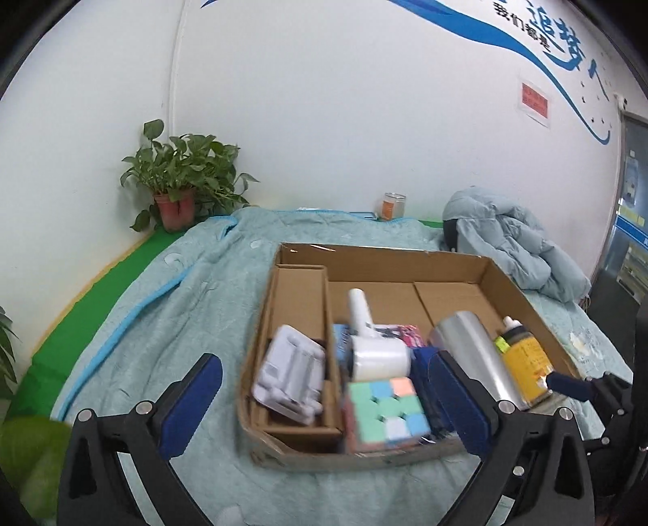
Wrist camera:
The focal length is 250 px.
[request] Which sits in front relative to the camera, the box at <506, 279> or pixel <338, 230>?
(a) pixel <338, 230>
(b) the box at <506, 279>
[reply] b
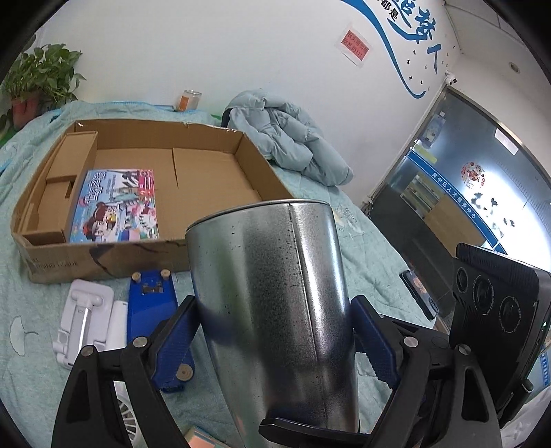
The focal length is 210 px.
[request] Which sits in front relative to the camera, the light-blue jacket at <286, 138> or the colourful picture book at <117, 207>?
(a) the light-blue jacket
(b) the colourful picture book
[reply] b
